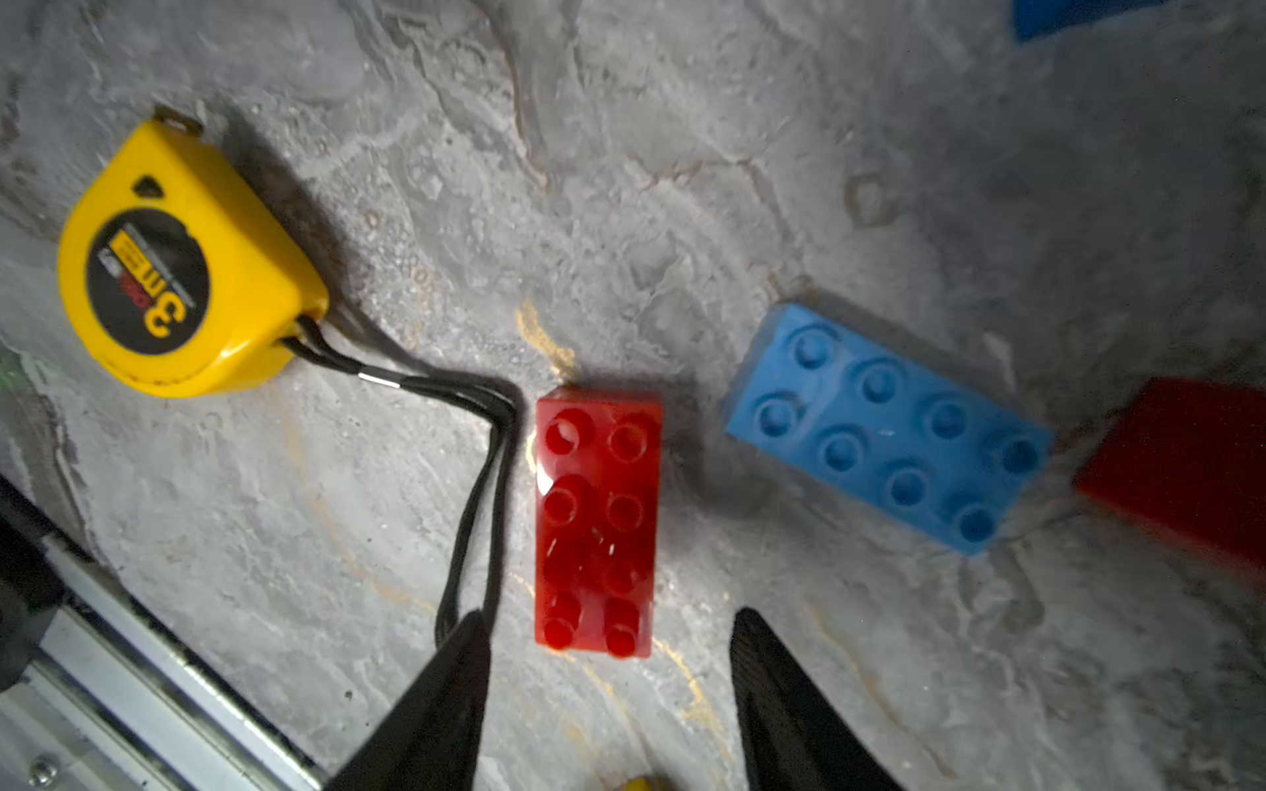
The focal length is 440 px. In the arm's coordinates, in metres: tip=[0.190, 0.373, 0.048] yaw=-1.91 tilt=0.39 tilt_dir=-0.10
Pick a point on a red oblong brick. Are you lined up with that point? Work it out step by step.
Red oblong brick: at (596, 521)
Where the gripper would land: (623, 591)
Gap right in the picture ~ -0.007 m
Gap up in the picture ~ 0.017 m
Picture right, in the arm's axes = (cos(yaw), sin(yaw)) = (cos(-1.91), sin(-1.91)) = (-0.333, -0.943)
Picture up, in the arm's axes = (-sin(yaw), cos(yaw)) = (0.943, -0.333)
Move = gap right * picture right + gap up * picture up = -0.007 * (-0.333, -0.943) + 0.017 * (0.943, -0.333) = (0.018, 0.001) m
New position = tip + move = (0.190, 0.373) + (0.018, 0.001) = (0.208, 0.374) m
Length of the move = sqrt(0.018**2 + 0.001**2) = 0.018 m
Lined up (within 0.02 m)? 0.018 < 0.02, so yes
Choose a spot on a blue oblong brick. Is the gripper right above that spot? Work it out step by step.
Blue oblong brick: at (883, 424)
Where the gripper would land: (623, 591)
Gap right in the picture ~ 0.060 m
Gap up in the picture ~ 0.042 m
Picture right, in the arm's axes = (cos(yaw), sin(yaw)) = (cos(-1.91), sin(-1.91)) = (-0.333, -0.943)
Picture up, in the arm's axes = (-sin(yaw), cos(yaw)) = (0.943, -0.333)
Move = gap right * picture right + gap up * picture up = 0.060 * (-0.333, -0.943) + 0.042 * (0.943, -0.333) = (0.020, -0.071) m
New position = tip + move = (0.190, 0.373) + (0.020, -0.071) = (0.210, 0.302) m
Length of the move = sqrt(0.020**2 + (-0.071)**2) = 0.074 m
Lined up (within 0.02 m)? 0.074 >= 0.02, so no
